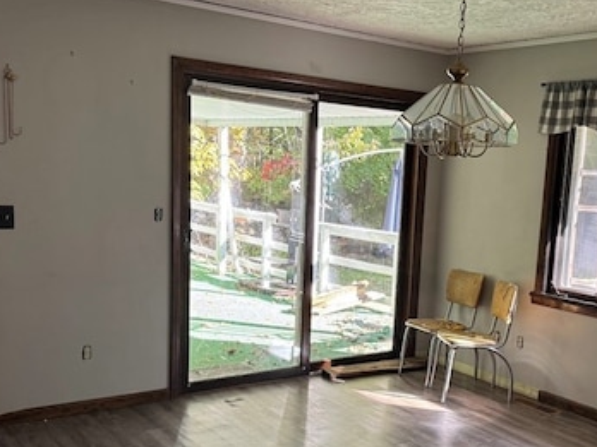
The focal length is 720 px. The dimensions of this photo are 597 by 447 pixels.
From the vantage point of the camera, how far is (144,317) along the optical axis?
4503mm

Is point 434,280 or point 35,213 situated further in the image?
point 434,280

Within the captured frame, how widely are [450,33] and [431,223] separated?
1506mm

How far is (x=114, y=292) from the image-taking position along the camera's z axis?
4392mm

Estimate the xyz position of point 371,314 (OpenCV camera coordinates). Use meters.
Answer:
(0.58, 0.72, 5.62)

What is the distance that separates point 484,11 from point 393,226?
1.98 m

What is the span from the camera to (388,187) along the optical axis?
218 inches

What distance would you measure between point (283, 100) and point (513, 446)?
8.64ft

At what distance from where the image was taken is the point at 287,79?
4839 mm

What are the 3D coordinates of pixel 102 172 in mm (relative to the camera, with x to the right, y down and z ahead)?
(-1105, -284, 4295)

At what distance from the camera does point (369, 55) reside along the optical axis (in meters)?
5.20

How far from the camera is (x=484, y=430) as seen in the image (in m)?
4.16

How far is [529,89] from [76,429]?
3.61 m

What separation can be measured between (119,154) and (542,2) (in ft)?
8.24

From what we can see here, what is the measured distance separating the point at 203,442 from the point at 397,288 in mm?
2297

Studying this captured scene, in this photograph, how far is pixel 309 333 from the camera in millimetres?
5167

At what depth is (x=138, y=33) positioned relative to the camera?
14.2 ft

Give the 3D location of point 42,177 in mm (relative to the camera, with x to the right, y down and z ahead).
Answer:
(-1375, -241, 4125)

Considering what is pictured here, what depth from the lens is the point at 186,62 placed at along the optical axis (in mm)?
4479

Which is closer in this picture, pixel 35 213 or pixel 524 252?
pixel 35 213

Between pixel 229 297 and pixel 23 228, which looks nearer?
pixel 23 228
